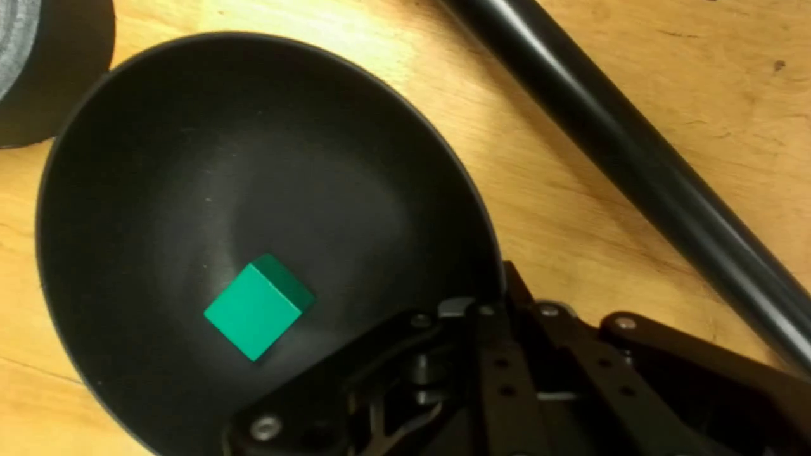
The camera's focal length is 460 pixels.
1. For a two-finger grasp, how wide is the green cube, in mm? No need to be exact.
37 millimeters
2. How far back from the lens is the green cube, in mm? No need to be exact.
195 millimeters
